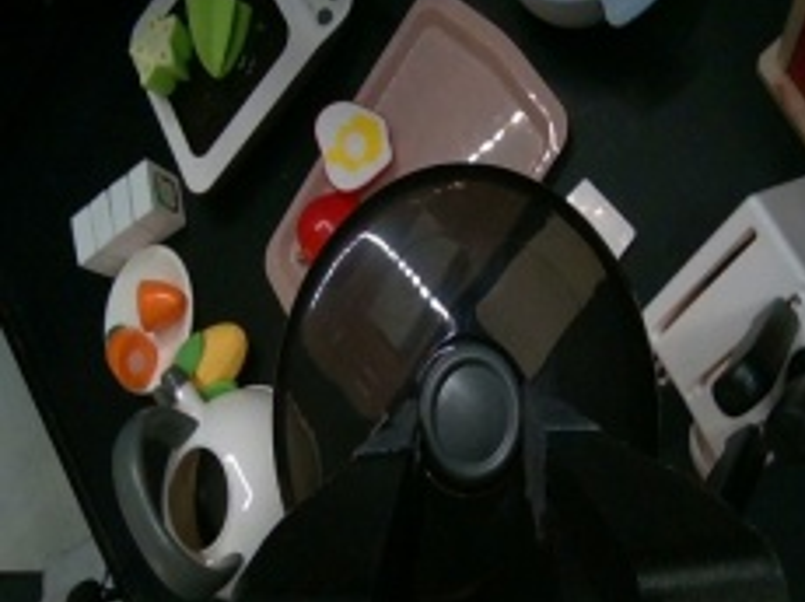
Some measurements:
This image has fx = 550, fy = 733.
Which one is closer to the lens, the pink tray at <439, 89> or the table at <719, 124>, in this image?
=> table
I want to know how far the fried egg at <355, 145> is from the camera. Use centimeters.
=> 40.5
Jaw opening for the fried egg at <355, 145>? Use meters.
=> 0.051
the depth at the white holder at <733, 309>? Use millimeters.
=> 235
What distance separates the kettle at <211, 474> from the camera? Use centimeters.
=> 38.0
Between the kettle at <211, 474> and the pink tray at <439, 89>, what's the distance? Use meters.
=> 0.266
